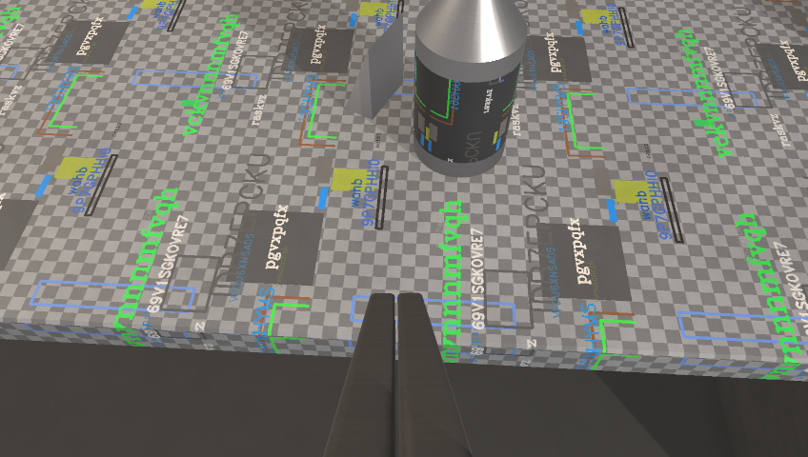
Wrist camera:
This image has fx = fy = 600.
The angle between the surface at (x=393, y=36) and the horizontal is 90°.
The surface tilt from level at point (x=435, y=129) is 90°.
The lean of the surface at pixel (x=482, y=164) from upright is 0°.
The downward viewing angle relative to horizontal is 55°.
